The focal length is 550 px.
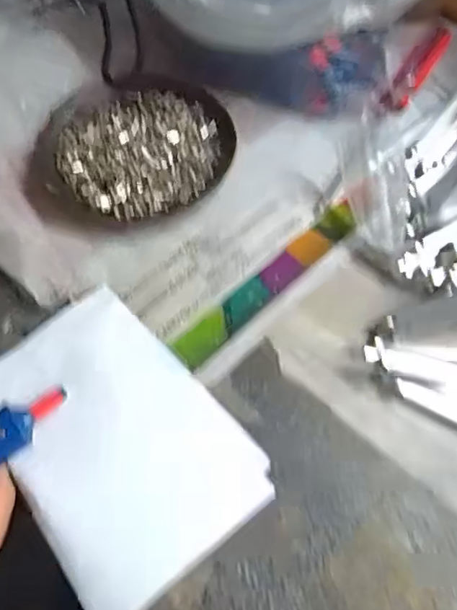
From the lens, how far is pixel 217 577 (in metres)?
0.23

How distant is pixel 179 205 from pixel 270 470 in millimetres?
155

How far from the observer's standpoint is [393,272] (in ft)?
0.98

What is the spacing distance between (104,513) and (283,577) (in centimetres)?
8.3

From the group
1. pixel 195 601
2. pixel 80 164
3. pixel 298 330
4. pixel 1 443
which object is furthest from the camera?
pixel 80 164

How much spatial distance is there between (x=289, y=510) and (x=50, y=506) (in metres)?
0.11

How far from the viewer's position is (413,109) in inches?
14.07

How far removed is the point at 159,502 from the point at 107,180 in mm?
181

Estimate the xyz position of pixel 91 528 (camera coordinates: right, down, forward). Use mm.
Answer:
(-61, 99, 246)

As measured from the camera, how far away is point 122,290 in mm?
303

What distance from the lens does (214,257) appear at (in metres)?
0.31

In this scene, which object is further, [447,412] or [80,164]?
[80,164]

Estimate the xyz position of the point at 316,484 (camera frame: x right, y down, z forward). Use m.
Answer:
(0.041, 0.083, 0.254)

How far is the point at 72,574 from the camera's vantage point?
0.783 feet

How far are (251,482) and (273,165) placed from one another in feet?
0.64

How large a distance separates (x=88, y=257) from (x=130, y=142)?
0.08 metres

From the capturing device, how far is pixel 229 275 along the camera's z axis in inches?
12.17

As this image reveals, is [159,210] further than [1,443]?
Yes

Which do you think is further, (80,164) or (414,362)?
(80,164)

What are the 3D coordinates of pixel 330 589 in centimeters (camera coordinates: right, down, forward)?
(4.3, 12.0, 23.4)

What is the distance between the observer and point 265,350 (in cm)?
28.5

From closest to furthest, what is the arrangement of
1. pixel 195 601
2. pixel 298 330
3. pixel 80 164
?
pixel 195 601, pixel 298 330, pixel 80 164

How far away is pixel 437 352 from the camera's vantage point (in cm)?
27.7
